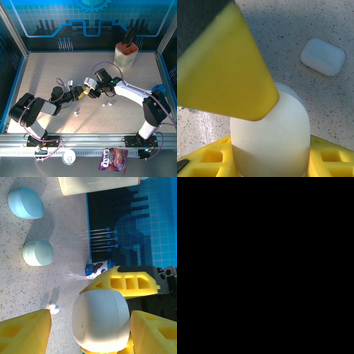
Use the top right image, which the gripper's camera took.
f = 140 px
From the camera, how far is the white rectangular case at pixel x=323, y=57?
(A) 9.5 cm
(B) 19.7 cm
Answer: B
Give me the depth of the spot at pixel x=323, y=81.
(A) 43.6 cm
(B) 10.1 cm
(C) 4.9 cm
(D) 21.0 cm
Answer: D
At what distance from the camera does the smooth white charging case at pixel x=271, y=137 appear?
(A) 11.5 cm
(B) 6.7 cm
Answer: B
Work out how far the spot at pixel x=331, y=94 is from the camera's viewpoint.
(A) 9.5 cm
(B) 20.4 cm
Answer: B
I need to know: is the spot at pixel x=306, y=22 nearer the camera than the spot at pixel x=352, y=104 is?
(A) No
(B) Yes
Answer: A
